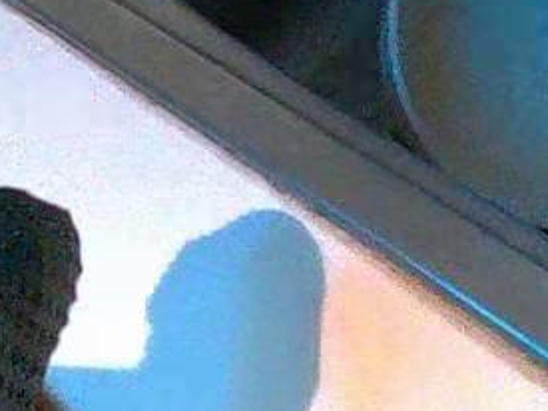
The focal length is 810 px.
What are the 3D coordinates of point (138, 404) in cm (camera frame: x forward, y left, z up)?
(15.4, 2.6, -3.8)

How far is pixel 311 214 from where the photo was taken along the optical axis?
173mm

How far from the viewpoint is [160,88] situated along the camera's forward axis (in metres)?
0.197

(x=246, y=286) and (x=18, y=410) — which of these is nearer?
(x=18, y=410)

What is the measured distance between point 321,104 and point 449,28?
0.191m

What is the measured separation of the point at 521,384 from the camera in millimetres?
147

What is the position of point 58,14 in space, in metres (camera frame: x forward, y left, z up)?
(0.218, 0.060, 0.053)

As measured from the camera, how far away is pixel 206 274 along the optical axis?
168 mm

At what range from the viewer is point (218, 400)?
0.152 meters

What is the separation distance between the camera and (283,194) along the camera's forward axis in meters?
0.177

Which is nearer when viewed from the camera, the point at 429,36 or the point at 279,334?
the point at 279,334

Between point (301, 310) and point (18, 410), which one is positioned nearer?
point (18, 410)

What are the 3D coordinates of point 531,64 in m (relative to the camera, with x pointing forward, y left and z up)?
(0.371, -0.121, 0.066)

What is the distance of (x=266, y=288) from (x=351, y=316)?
0.019m

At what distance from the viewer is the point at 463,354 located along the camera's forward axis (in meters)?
0.151

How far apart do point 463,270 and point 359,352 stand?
0.027 metres

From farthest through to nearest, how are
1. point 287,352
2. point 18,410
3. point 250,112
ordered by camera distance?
point 250,112, point 287,352, point 18,410

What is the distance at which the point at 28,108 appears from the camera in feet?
0.663

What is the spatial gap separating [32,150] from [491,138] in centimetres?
22.7

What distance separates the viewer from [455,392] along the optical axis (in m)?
0.147

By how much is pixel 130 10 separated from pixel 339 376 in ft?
0.386

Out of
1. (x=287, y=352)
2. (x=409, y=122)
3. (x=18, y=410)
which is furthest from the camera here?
(x=409, y=122)
